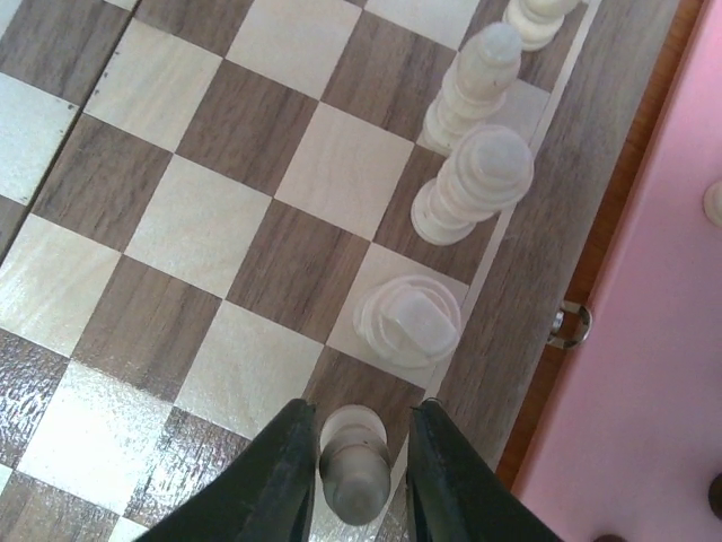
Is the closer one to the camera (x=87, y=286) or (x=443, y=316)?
(x=443, y=316)

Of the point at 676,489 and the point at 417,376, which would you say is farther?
the point at 676,489

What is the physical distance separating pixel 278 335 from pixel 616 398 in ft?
0.360

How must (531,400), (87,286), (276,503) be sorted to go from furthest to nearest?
(531,400)
(87,286)
(276,503)

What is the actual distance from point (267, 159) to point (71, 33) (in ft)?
0.216

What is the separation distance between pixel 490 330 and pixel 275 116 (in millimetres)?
84

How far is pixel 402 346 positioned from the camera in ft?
0.231

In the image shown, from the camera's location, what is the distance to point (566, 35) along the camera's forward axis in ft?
0.424

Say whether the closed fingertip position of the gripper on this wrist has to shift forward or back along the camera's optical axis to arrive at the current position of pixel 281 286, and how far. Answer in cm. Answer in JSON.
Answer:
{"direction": "forward", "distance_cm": 2.4}

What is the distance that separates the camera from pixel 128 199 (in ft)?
0.391

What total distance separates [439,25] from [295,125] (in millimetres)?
52

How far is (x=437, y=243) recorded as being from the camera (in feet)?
0.394

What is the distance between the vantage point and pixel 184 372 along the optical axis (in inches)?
4.59

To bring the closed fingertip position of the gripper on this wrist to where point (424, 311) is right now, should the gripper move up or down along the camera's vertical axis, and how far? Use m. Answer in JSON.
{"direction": "up", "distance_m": 0.028}

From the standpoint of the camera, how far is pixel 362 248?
121 millimetres

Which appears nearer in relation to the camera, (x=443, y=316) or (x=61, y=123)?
(x=443, y=316)

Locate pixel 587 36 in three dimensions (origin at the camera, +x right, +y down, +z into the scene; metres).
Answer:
(0.067, -0.069, 0.129)

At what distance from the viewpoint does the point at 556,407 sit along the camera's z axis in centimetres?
13.0

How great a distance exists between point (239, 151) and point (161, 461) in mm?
85

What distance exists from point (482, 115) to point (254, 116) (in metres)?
0.062

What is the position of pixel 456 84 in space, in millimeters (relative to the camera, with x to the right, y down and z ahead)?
(21, -41, 96)

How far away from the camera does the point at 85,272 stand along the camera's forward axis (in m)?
0.117

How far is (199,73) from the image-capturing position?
0.404 feet

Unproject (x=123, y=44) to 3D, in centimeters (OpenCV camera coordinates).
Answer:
(-6.7, -6.3, 12.3)

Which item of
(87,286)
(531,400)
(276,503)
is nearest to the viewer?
(276,503)

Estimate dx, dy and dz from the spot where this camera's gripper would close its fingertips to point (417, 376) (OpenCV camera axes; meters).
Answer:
(0.014, -0.005, 0.024)

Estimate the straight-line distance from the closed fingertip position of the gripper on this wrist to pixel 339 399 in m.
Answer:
0.024
